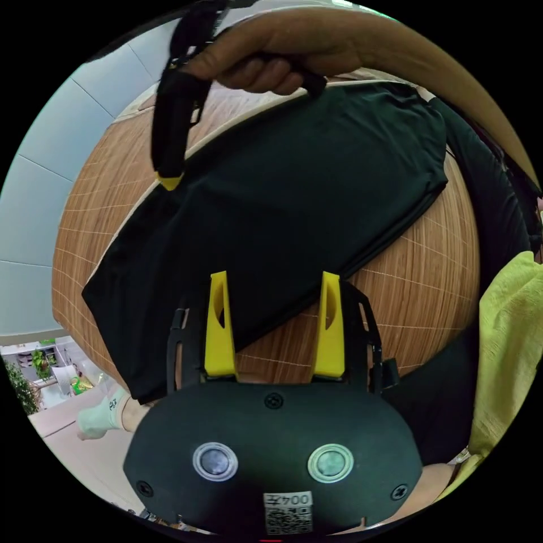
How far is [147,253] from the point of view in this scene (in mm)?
237

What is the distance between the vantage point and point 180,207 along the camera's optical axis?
237 mm

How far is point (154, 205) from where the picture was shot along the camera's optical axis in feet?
0.776

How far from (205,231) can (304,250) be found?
6.23 inches

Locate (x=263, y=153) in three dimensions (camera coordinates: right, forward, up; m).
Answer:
(-0.021, 0.237, 0.218)

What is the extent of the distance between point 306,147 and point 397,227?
220mm

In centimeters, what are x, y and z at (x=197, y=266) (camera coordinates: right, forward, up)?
(-12.2, 23.4, 1.4)

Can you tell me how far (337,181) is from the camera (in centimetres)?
23.3

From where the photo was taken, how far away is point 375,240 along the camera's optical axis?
22.5cm

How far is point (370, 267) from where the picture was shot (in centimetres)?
23.3

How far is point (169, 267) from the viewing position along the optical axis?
235 millimetres

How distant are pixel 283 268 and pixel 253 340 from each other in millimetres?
116

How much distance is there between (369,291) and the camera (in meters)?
0.231

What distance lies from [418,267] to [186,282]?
0.418m

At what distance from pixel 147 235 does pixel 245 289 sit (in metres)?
0.218

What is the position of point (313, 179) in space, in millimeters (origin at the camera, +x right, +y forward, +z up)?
(63, 234, 161)

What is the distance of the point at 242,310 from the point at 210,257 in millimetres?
94

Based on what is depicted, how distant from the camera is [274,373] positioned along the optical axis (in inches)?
9.05
